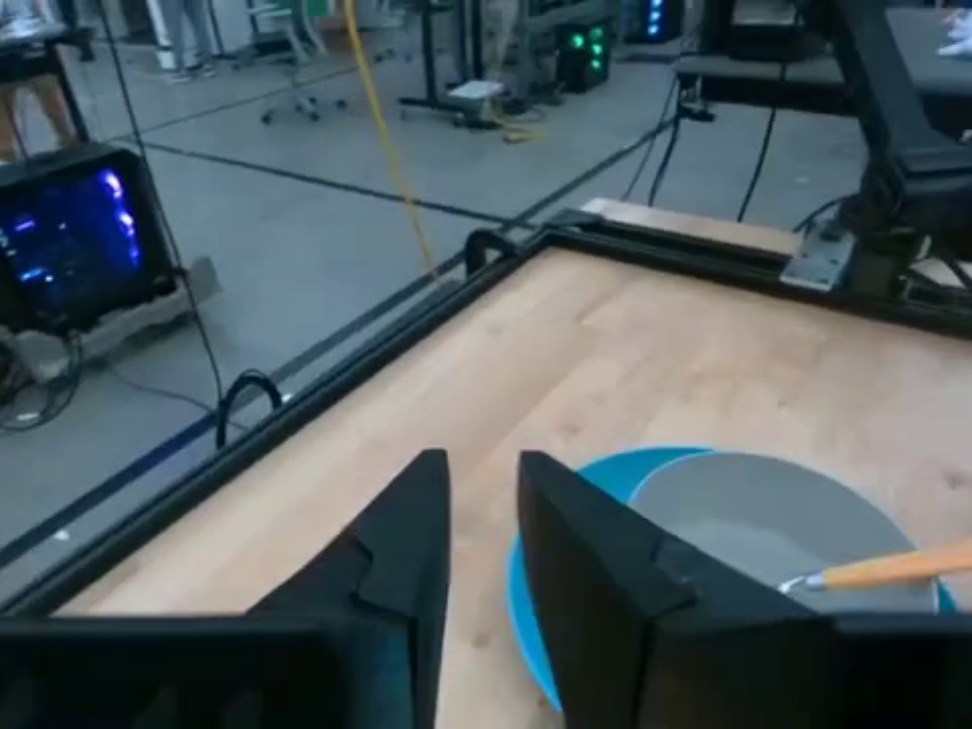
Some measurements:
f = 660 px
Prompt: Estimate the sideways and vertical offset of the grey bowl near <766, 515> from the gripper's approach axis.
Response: 20.8 cm right, 17.6 cm down.

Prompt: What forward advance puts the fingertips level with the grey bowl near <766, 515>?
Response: 26.8 cm.

